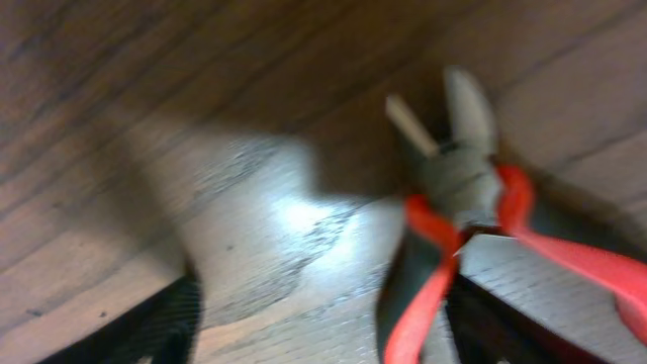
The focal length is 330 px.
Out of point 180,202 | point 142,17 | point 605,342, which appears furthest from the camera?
point 605,342

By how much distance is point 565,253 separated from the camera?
0.07m

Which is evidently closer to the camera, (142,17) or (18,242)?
(142,17)

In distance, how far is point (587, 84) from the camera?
6.3cm

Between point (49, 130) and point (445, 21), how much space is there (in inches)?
3.29

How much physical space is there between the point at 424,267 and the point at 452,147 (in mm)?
29

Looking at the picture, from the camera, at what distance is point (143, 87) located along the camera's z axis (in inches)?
2.56

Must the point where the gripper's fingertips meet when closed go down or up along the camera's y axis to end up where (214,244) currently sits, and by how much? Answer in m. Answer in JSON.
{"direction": "up", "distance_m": 0.018}

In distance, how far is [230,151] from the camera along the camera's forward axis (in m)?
0.07

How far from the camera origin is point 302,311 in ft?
0.33

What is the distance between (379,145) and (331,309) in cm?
5.6

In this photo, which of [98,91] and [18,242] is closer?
[98,91]

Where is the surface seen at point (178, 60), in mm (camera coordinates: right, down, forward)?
(-27, -23, 62)

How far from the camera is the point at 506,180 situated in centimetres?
6.5

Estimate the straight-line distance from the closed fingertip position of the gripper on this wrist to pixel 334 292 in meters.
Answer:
0.005

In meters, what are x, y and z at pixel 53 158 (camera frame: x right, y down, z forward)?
(-0.061, -0.005, 0.073)

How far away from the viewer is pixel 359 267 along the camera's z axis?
9.0 centimetres

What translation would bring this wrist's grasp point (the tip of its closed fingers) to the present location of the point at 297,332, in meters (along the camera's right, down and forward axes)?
(-0.007, 0.014, 0.011)

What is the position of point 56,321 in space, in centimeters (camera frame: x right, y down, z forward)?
(-8.5, 4.5, 10.5)

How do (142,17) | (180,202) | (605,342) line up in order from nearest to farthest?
(142,17)
(180,202)
(605,342)

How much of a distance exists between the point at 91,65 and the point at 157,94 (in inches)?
0.50

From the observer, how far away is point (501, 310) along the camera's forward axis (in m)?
0.07

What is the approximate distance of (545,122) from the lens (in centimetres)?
6.8

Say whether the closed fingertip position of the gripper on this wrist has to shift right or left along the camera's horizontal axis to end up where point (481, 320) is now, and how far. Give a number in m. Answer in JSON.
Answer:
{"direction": "right", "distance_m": 0.036}

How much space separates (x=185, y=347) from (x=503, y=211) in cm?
8.3

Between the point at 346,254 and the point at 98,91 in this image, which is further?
the point at 346,254

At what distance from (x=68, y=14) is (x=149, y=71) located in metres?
0.01
